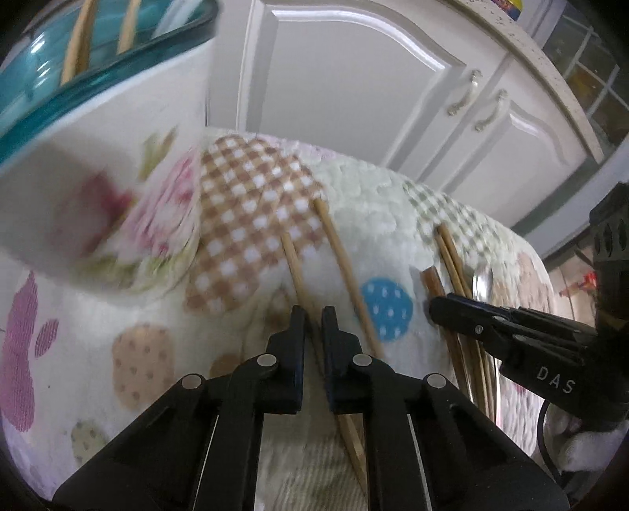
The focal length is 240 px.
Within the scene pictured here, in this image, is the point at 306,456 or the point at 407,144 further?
the point at 407,144

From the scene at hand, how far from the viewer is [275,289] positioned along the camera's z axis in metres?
0.131

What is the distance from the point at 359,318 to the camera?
5.33 inches

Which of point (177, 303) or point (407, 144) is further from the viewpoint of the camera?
point (407, 144)

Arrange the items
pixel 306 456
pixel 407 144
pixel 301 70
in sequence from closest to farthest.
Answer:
pixel 306 456, pixel 301 70, pixel 407 144

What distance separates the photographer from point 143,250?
7.1cm

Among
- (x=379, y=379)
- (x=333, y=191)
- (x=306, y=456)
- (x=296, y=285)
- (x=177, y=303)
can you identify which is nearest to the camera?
(x=379, y=379)

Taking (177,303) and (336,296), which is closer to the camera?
(177,303)

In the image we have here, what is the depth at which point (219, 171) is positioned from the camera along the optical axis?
6.30 inches

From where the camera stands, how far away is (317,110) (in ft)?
1.134

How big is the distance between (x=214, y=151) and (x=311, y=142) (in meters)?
0.280

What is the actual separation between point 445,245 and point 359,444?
16.1 centimetres

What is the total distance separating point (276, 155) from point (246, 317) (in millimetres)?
126

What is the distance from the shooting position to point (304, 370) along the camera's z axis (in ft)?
0.378

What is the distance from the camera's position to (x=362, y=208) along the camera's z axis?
175 mm

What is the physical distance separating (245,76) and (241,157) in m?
0.235

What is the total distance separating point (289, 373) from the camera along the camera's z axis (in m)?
0.075

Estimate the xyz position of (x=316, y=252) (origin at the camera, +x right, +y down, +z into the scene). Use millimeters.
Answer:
(3, -3, 149)

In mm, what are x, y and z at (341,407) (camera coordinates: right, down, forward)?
(10, 48, 67)

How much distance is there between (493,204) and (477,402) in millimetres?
594

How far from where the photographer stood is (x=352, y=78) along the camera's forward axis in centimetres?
28.9

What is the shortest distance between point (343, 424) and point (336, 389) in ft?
0.185

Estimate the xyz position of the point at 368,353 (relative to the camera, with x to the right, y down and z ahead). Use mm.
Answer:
(33, 54, 127)
